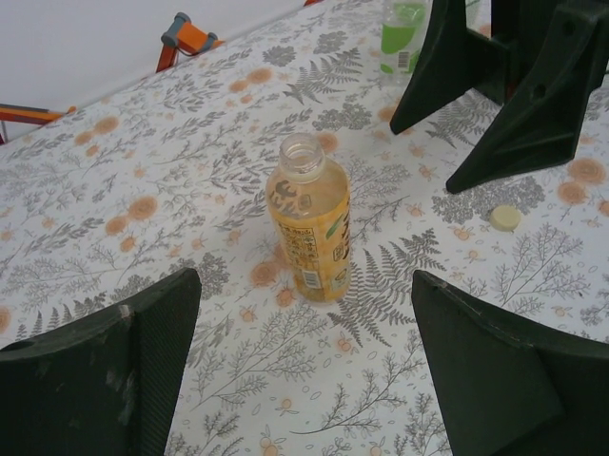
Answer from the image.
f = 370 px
Q: To get the label over to the yellowish cap @ (504,216), would it have to go right or left in the image?
A: right
Q: Please say whether the yellowish cap @ (504,216) appears left or right of the tall amber-yellow bottle in the photo.
A: right
Q: To get the label over to the yellowish cap @ (504,216), would it have to move closer to the camera or farther from the camera?
A: farther
Q: So to get the tall amber-yellow bottle to the yellowish cap @ (504,216), are we moving it closer to the camera or farther from the camera?
A: farther
